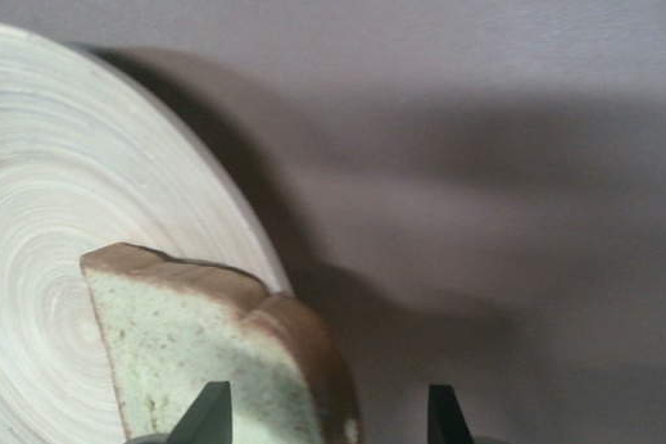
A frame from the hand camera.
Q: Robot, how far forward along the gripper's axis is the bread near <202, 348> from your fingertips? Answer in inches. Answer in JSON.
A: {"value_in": 0.7}
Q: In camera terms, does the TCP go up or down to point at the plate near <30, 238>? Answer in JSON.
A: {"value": "up"}
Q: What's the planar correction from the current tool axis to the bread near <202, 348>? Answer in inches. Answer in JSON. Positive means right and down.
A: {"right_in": -1.9, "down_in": -0.6}
